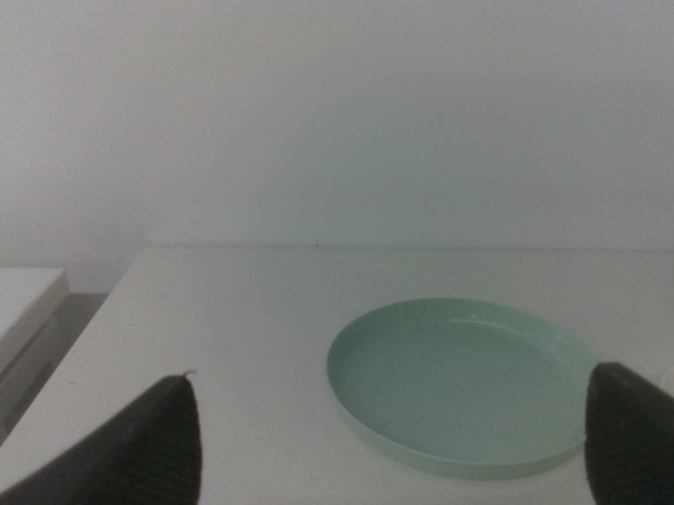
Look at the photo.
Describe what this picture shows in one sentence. Two dark gripper fingers frame a white surface holding a shallow, round, pale green dish, with a plain pale wall behind.
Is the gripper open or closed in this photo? The gripper is open, with its two dark fingers wide apart.
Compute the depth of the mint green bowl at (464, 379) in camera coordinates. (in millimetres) 439 millimeters.
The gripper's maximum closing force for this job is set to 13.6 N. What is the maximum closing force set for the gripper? 13.6 N
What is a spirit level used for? A spirit level is used to check whether a surface is perfectly horizontal or vertical.
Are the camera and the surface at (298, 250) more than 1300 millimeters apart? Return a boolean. False
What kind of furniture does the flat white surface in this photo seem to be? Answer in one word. Table
